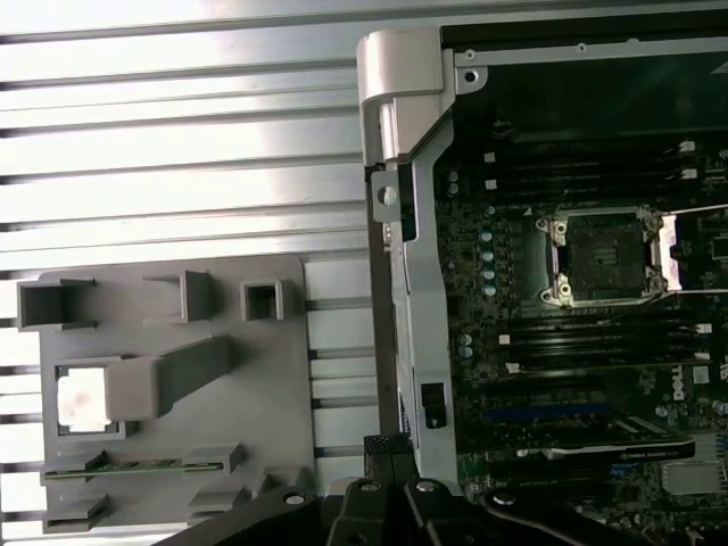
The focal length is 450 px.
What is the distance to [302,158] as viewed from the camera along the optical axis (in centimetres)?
37.2

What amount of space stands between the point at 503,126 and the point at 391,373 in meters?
0.197

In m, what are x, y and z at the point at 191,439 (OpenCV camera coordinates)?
(-0.137, 0.130, 0.360)

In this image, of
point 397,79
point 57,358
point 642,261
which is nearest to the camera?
point 397,79

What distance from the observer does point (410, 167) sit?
0.707 ft

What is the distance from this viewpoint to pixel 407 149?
203 mm

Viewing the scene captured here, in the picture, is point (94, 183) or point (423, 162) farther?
point (94, 183)

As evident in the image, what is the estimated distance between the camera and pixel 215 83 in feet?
1.229

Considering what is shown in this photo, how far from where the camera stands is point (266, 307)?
35.4cm

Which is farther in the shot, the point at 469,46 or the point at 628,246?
the point at 628,246

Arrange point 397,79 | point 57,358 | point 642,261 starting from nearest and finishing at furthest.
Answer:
point 397,79, point 642,261, point 57,358

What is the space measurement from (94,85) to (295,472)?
36.1 centimetres

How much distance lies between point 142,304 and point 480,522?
33.7cm

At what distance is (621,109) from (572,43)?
11.7cm

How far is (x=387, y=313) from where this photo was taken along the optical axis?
0.349 meters

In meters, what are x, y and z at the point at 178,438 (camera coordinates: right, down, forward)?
(-0.148, 0.129, 0.361)

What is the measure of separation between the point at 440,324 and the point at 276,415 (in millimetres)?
214

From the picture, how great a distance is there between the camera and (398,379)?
1.101ft

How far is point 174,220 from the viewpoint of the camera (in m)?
0.372

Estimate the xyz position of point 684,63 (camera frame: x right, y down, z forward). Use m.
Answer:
(0.154, -0.103, 0.214)

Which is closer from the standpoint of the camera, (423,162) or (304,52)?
(423,162)

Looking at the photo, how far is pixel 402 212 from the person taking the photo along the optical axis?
0.215 metres

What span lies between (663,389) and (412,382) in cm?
25.6
